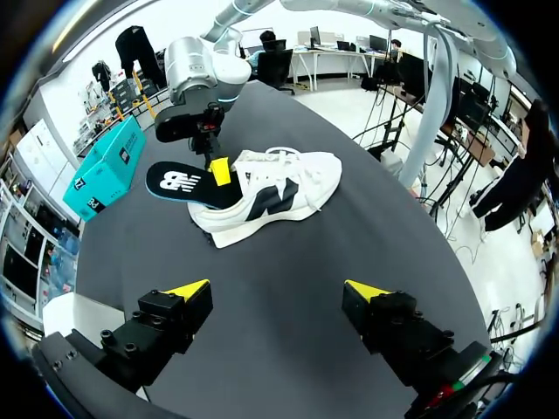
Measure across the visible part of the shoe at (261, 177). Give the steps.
Real span ~ 12.4 cm
Endpoints: (253, 152), (277, 220)
Apparent span = sqrt((277 - 253)**2 + (220 - 152)**2) = 72 px
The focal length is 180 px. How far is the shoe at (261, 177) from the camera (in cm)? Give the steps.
Depth = focal length * real span / apparent span = 180 * 12.4 / 72 = 31.0 cm
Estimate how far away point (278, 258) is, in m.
0.292
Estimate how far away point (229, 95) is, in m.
0.304
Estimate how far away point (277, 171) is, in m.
0.285
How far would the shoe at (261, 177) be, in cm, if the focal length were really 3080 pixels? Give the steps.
Depth = focal length * real span / apparent span = 3080 * 12.4 / 72 = 530.4 cm
